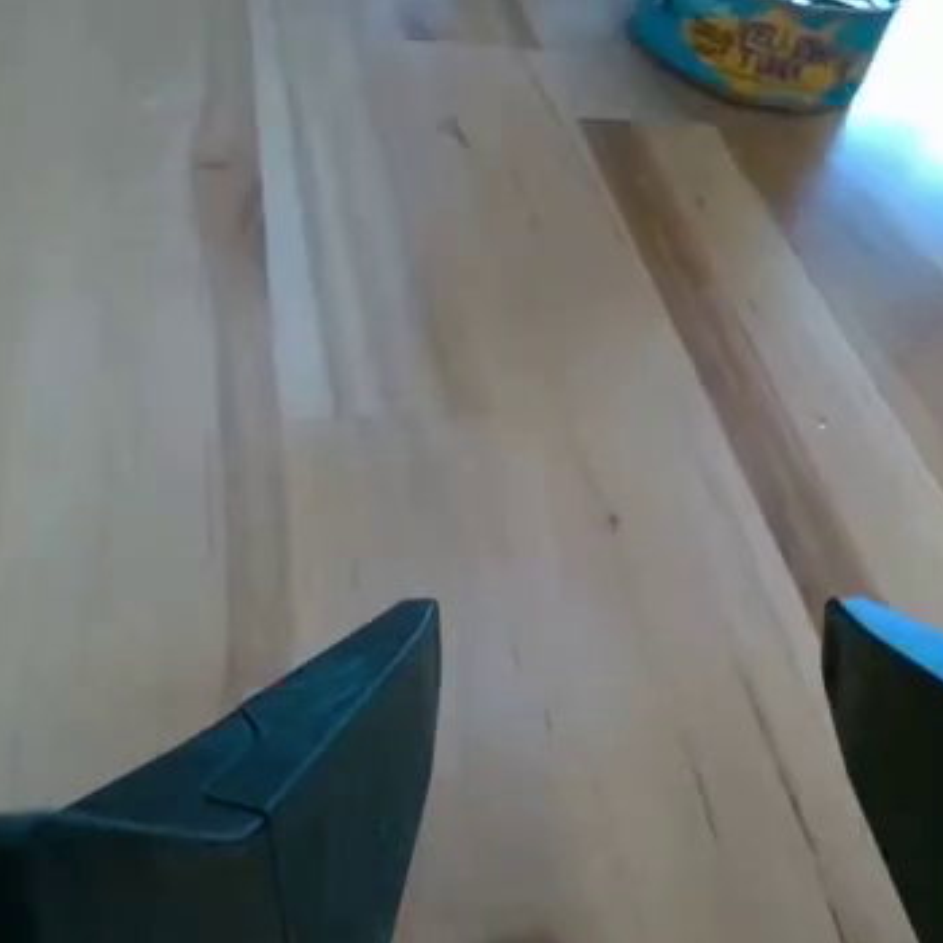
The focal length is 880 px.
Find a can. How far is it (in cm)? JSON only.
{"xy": [774, 52], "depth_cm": 26.8}
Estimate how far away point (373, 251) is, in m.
0.196
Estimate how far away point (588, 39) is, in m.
0.287
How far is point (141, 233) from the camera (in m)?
0.185
